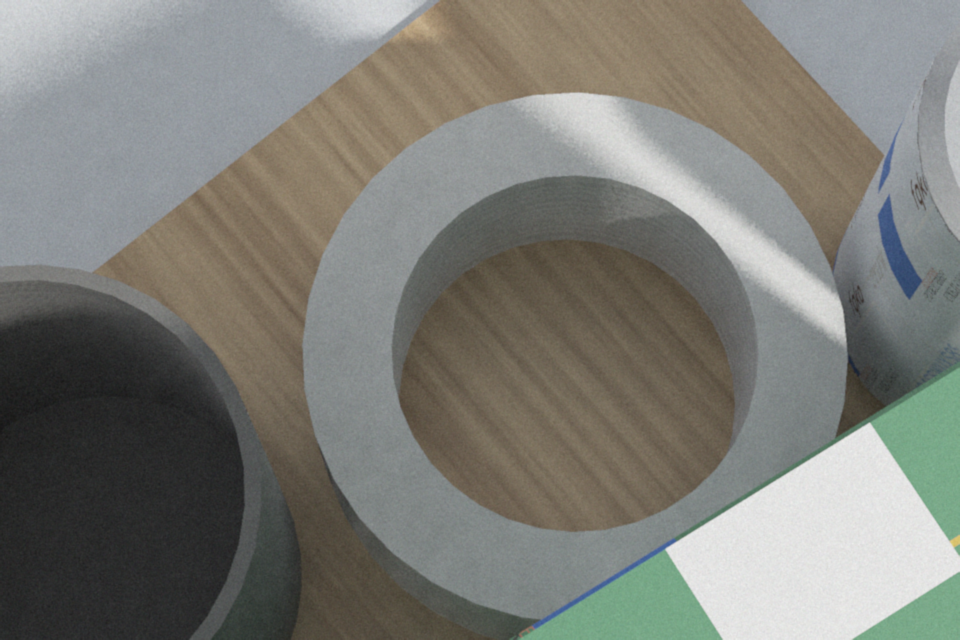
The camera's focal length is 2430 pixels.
Input: What depth would a depth sensor at the camera report for the spot at pixel (459, 496)? Reply in plain English.
Output: Seen from the camera, the spot at pixel (459, 496) lies at a depth of 0.494 m.
Input: So is the spot at pixel (321, 574) further from the camera than 1.2 m, would you say?
Output: no
Input: I'm checking: the spot at pixel (378, 284) further than 1 m from the camera?
Output: no
Input: The spot at pixel (933, 253) and the spot at pixel (184, 258): which is further from the camera? Reply in plain English.
Output: Seen from the camera, of the spot at pixel (933, 253) and the spot at pixel (184, 258) the further one is the spot at pixel (184, 258).
Input: what's the real distance the spot at pixel (378, 284) to the spot at pixel (26, 366)
Reply in plain English.
Output: Going straight from the spot at pixel (378, 284) to the spot at pixel (26, 366) covers 0.076 m.
Input: Guess how far the spot at pixel (705, 458) is from the lens. Reply in plain English.
Output: Along the camera's viewing axis, the spot at pixel (705, 458) is 0.545 m out.
